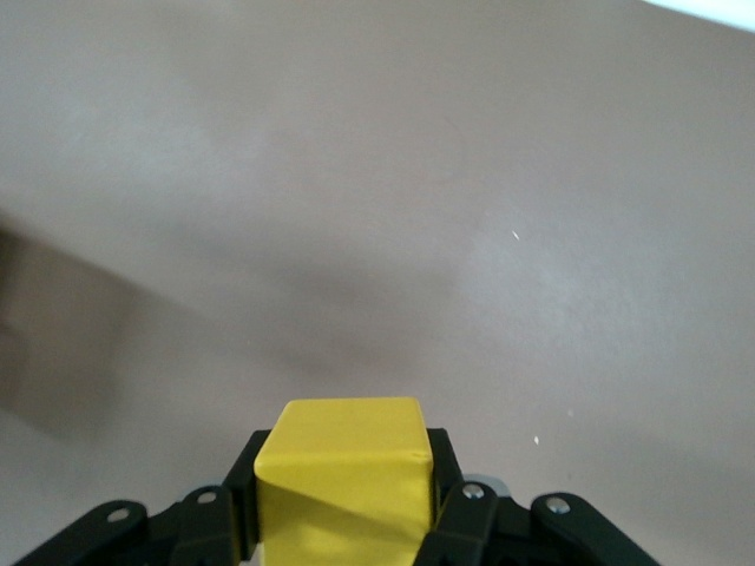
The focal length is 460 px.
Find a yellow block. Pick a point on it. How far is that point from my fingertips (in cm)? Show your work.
Where the fingertips would meet: at (350, 451), depth ≈ 16.4 cm
Yellow block: at (342, 465), depth ≈ 12.5 cm
Ahead = object depth - fingertip depth = 12.5 - 16.4 = -3.9 cm
Right of the fingertips ≈ 0.0 cm
Down from the fingertips ≈ -1.0 cm
Total distance = sqrt(ahead^2 + right^2 + down^2) = sqrt((-3.9)^2 + 0.0^2 + (-1.0)^2) = 4.0 cm
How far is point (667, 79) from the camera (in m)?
0.361
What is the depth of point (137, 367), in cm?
42.8
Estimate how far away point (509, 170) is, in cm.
38.0
